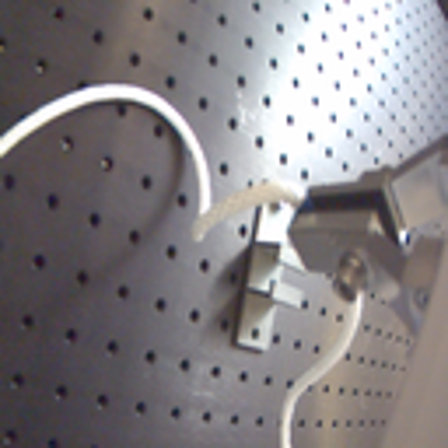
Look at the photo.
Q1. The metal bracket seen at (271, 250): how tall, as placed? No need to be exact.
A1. Roughly 29 millimetres

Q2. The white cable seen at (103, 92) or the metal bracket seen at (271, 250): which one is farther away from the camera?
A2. The metal bracket

